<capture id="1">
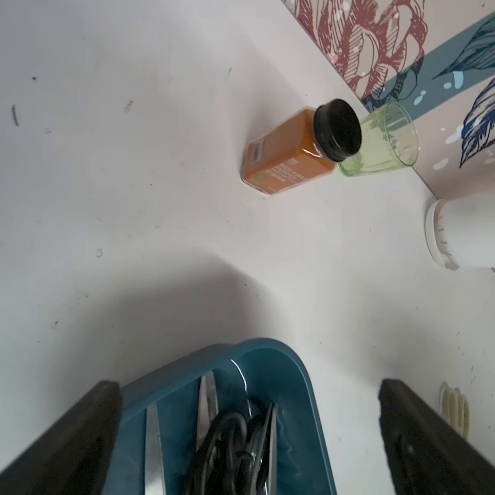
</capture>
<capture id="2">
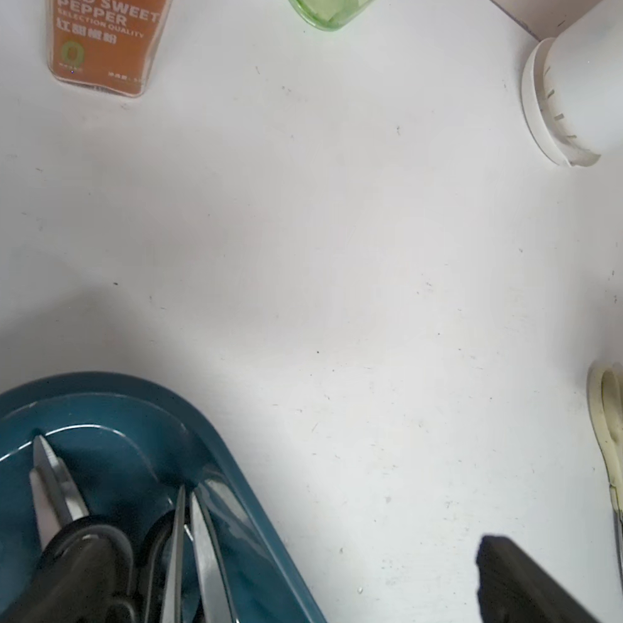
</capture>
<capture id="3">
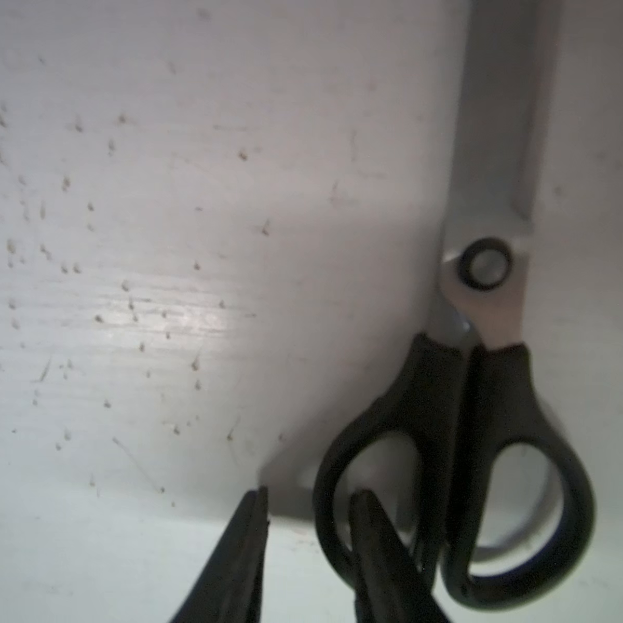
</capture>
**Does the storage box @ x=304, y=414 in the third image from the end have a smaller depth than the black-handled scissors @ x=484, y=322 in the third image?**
No.

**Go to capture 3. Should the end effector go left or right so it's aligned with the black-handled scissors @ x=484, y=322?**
Right.

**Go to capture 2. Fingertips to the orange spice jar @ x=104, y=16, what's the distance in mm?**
187 millimeters.

